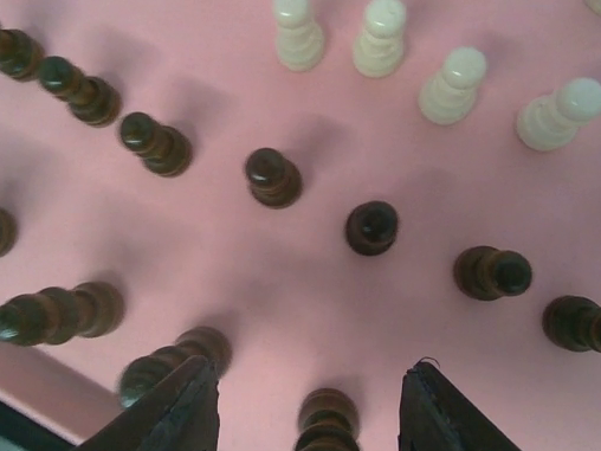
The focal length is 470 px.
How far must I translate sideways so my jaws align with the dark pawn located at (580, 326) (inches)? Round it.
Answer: Looks like 3 inches to the right.
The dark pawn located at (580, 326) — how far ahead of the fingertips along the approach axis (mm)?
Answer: 27 millimetres.
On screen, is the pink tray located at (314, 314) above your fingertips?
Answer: Yes.
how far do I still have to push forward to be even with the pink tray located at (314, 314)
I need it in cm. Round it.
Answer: Looks like 4 centimetres.
